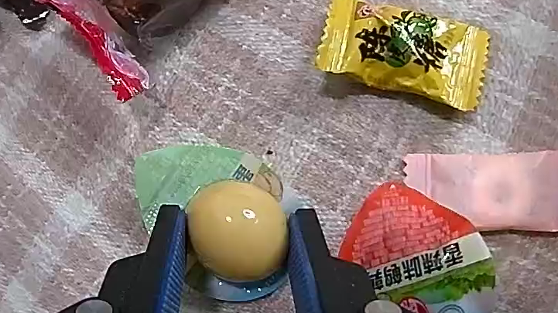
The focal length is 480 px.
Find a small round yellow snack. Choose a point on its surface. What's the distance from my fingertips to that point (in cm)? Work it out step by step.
Where the fingertips would meet: pixel (235, 231), depth ≈ 12.9 cm
Small round yellow snack: pixel (238, 228), depth ≈ 11.1 cm
Ahead = object depth − fingertip depth = 11.1 − 12.9 = -1.8 cm
Right of the fingertips ≈ 0.1 cm
Down from the fingertips ≈ -0.6 cm
Total distance = √(ahead² + right² + down²) = √((-1.8)² + 0.1² + (-0.6)²) = 1.9 cm
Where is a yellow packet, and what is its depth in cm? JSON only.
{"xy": [385, 46], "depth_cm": 12.2}
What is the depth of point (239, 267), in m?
0.111
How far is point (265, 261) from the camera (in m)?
0.111
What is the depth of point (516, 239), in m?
0.108
